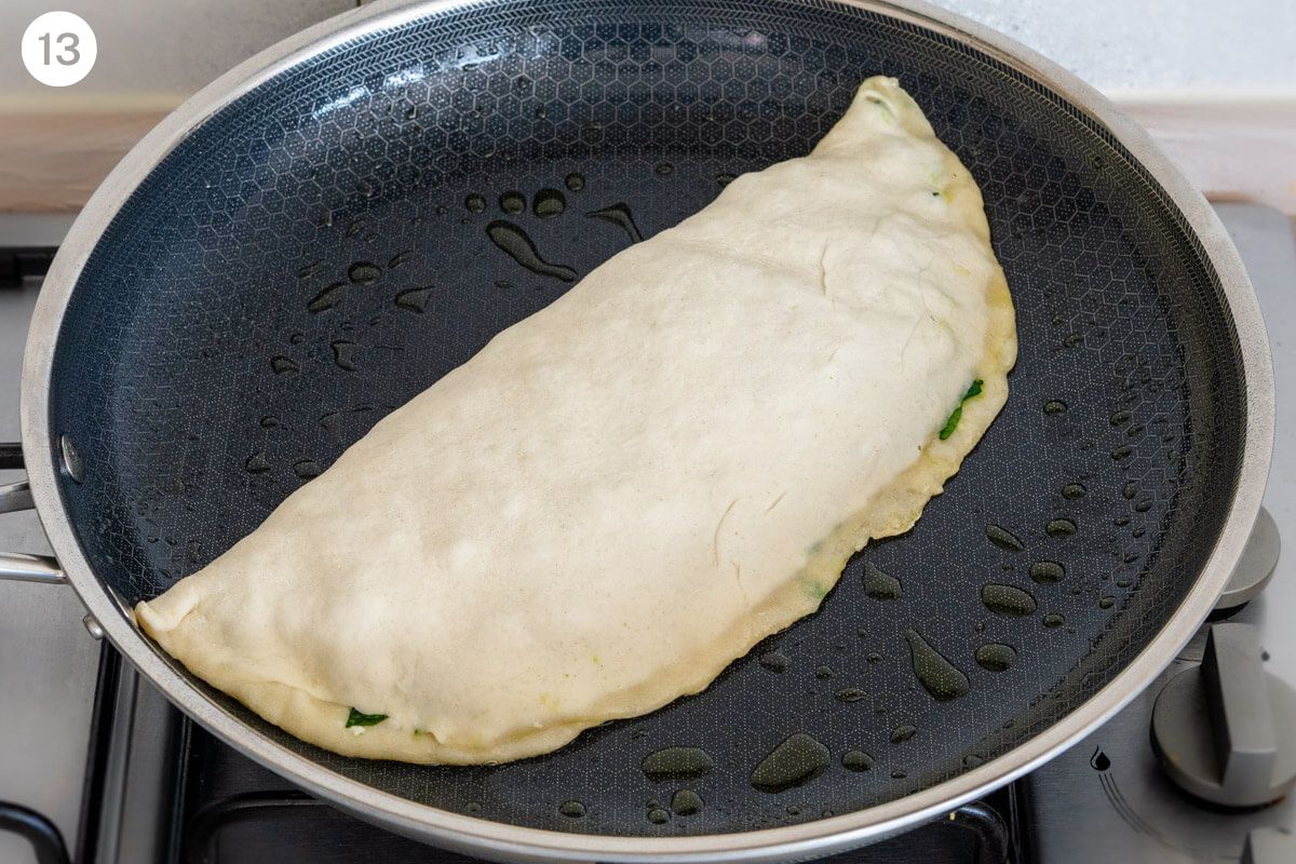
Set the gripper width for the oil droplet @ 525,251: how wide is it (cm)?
0.7 centimetres

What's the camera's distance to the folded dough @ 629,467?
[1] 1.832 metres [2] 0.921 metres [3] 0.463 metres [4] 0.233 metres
3

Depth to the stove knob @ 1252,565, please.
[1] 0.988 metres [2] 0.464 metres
2

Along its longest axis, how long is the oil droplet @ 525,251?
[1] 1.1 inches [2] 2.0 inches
1

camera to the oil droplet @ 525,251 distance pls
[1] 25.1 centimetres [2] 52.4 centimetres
2

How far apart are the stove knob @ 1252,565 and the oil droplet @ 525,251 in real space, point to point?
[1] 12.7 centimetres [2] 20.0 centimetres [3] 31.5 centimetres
2

